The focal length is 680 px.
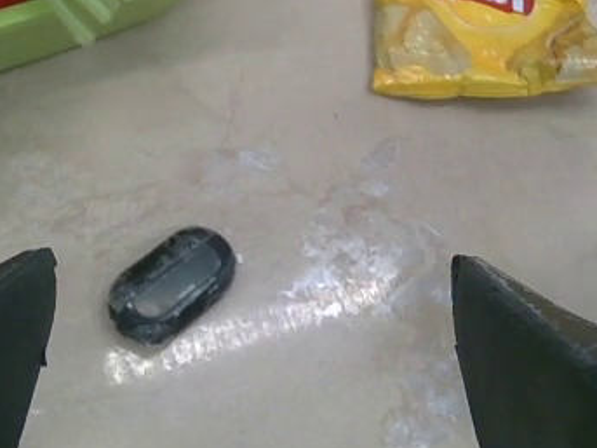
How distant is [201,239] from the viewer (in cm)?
33.2

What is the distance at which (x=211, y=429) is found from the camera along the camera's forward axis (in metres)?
0.33

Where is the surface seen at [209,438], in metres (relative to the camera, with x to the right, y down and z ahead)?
(-0.042, 0.100, 0.329)

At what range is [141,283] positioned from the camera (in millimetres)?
318

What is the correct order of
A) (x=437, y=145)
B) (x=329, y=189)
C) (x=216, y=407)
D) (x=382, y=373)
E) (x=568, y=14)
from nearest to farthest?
1. (x=216, y=407)
2. (x=382, y=373)
3. (x=329, y=189)
4. (x=437, y=145)
5. (x=568, y=14)

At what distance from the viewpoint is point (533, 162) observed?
0.43 meters

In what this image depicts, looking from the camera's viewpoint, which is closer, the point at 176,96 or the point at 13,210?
the point at 13,210

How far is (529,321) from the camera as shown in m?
0.10

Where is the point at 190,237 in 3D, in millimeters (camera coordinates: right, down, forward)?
(-53, 6, 332)

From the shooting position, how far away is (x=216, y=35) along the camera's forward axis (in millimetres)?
398

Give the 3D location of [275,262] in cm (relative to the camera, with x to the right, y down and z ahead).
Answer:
(-1.2, 2.0, 36.4)

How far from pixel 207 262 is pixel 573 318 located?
9.36 inches

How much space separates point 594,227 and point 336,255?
0.562ft

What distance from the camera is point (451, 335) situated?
37.7 centimetres

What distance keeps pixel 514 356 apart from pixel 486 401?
0.059ft

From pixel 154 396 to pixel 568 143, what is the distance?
30.0 cm

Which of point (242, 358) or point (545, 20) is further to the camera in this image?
point (545, 20)

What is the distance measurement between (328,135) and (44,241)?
0.17 meters

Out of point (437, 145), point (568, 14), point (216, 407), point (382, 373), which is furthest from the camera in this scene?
point (568, 14)

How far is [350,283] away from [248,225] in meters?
0.06

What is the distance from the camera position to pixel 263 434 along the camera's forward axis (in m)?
0.34

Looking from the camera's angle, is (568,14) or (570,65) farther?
(568,14)

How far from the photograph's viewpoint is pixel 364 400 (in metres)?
0.35
